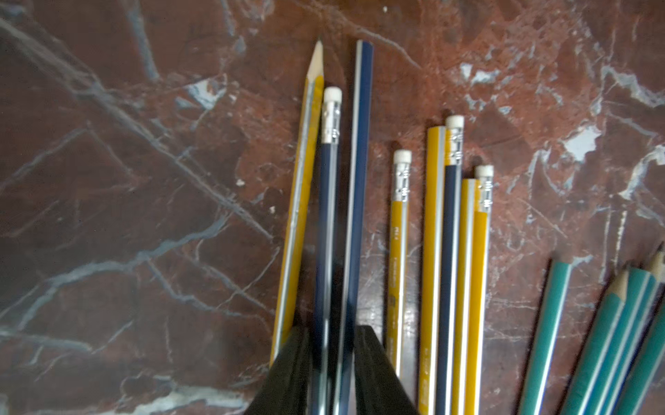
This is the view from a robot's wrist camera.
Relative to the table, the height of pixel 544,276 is 0.0 centimetres.
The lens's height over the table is 9.5 centimetres.
